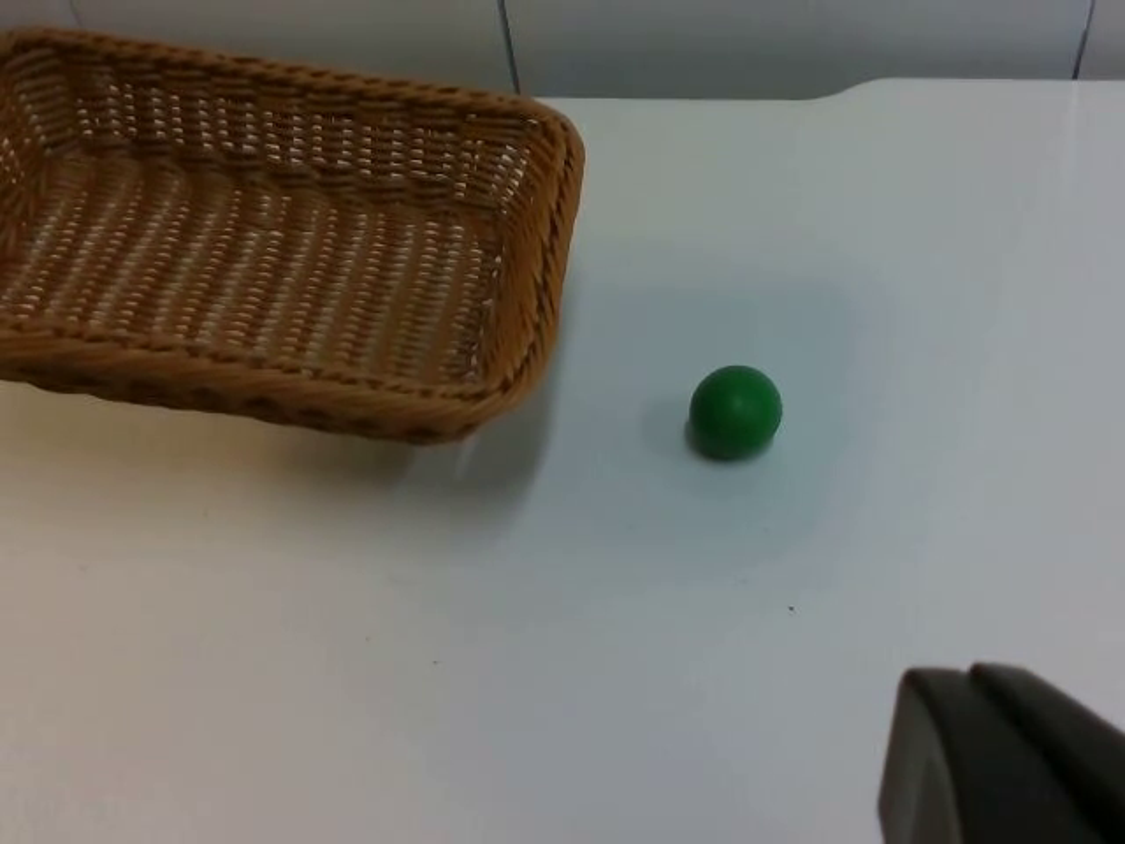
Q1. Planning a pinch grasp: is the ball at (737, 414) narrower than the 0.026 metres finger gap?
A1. No.

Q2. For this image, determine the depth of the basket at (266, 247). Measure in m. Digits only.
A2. 0.600

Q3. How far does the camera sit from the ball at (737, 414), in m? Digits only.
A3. 0.497

